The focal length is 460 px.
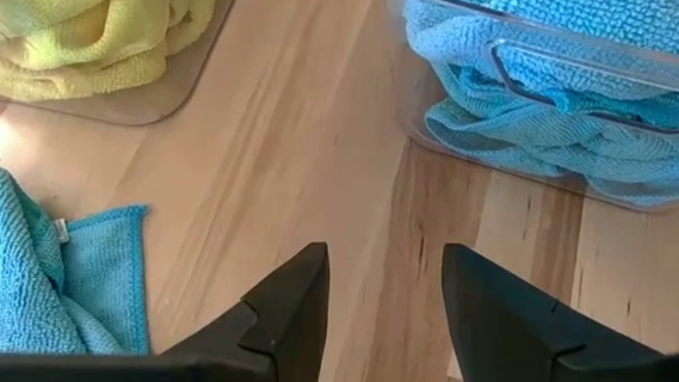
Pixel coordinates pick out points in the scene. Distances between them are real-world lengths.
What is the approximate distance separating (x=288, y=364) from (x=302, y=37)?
0.23m

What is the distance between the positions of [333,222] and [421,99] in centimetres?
8.1

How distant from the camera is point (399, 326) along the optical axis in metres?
0.20

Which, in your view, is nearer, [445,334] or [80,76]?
[445,334]

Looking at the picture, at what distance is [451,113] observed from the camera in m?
0.21

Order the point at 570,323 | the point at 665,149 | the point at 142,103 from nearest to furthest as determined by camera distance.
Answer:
1. the point at 570,323
2. the point at 665,149
3. the point at 142,103

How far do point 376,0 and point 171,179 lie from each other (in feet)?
0.52

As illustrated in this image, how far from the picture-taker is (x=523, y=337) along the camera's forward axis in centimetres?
6.7

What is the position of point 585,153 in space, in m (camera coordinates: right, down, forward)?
(0.102, -0.015, 0.185)

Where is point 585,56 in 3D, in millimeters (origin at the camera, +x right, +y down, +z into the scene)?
(72, -39, 130)

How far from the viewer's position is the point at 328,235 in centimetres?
21.6

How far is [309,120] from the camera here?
24.1 cm

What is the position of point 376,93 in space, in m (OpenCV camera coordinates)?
(0.020, -0.053, 0.245)

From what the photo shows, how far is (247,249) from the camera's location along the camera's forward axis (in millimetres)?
216

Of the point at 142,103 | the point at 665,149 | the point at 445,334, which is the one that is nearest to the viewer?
the point at 665,149

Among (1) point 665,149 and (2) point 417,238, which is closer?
(1) point 665,149

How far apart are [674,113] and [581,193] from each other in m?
0.07

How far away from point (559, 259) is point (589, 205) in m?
0.03

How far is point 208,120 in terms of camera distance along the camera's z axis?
0.809 ft

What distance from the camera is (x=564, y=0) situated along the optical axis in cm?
12.9

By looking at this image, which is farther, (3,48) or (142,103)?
(142,103)

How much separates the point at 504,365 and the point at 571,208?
0.530 ft

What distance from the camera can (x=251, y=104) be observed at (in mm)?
248
